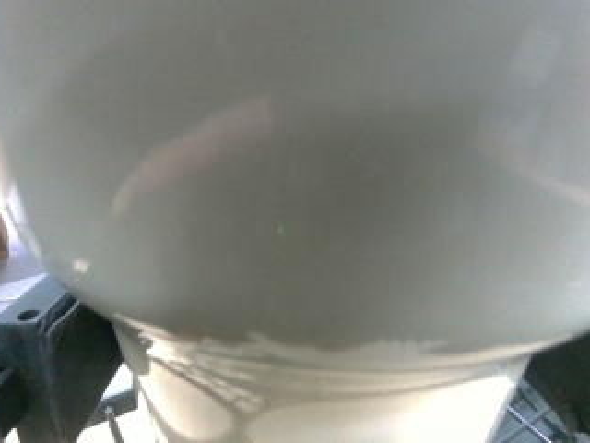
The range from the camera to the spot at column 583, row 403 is 7.3 cm.
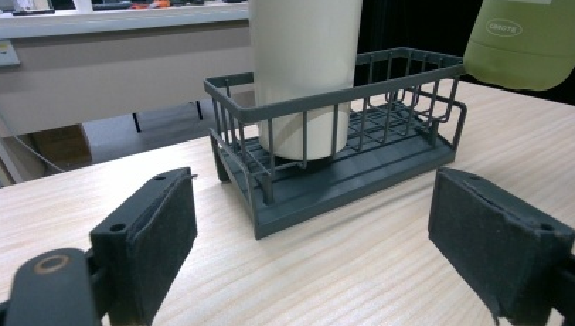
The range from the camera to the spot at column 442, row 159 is 31.6 cm.
